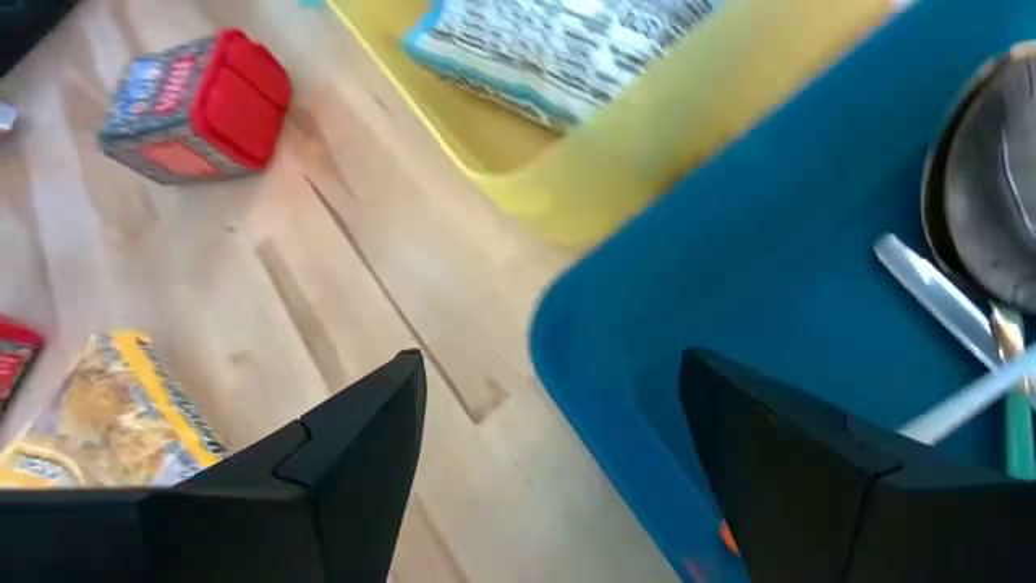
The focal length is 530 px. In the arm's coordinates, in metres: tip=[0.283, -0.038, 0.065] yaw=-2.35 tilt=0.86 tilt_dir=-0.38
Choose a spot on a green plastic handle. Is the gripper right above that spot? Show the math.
Green plastic handle: at (1020, 410)
Going straight down, the gripper lands at: (599, 400)
Gap right in the image: about 0.096 m
Gap up in the image: about -0.002 m
Image right, in the arm's axes = (cos(yaw), sin(yaw)) = (cos(-2.35), sin(-2.35)) = (-0.703, -0.711)
Image up, in the arm's axes = (-sin(yaw), cos(yaw)) = (0.711, -0.703)
Move = gap right * image right + gap up * image up = 0.096 * (-0.703, -0.711) + (-0.002) * (0.711, -0.703) = (-0.069, -0.067) m
Goal = tip + move = (0.283, -0.038) + (-0.069, -0.067) = (0.214, -0.105) m
Length of the move = sqrt((-0.069)^2 + (-0.067)^2) = 0.096 m
Lined up (within 0.02 m)? 0.096 >= 0.02, so no
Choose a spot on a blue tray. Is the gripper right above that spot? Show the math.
Blue tray: at (742, 274)
Going straight down, the gripper lands at: (599, 400)
Gap right in the image: about 0.038 m
Gap up in the image: about 0.046 m
Image right, in the arm's axes = (cos(yaw), sin(yaw)) = (cos(-2.35), sin(-2.35)) = (-0.703, -0.711)
Image up, in the arm's axes = (-sin(yaw), cos(yaw)) = (0.711, -0.703)
Move = gap right * image right + gap up * image up = 0.038 * (-0.703, -0.711) + 0.046 * (0.711, -0.703) = (0.006, -0.059) m
Goal = tip + move = (0.283, -0.038) + (0.006, -0.059) = (0.289, -0.097) m
Length of the move = sqrt(0.006^2 + (-0.059)^2) = 0.059 m
Lined up (within 0.02 m)? 0.059 >= 0.02, so no
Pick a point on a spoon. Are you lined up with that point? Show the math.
Spoon: at (968, 191)
Going straight down, the gripper lands at: (599, 400)
Gap right in the image: about 0.097 m
Gap up in the image: about 0.052 m
Image right, in the arm's axes = (cos(yaw), sin(yaw)) = (cos(-2.35), sin(-2.35)) = (-0.703, -0.711)
Image up, in the arm's axes = (-sin(yaw), cos(yaw)) = (0.711, -0.703)
Move = gap right * image right + gap up * image up = 0.097 * (-0.703, -0.711) + 0.052 * (0.711, -0.703) = (-0.031, -0.106) m
Goal = tip + move = (0.283, -0.038) + (-0.031, -0.106) = (0.252, -0.144) m
Length of the move = sqrt((-0.031)^2 + (-0.106)^2) = 0.110 m
Lined up (within 0.02 m)? 0.110 >= 0.02, so no
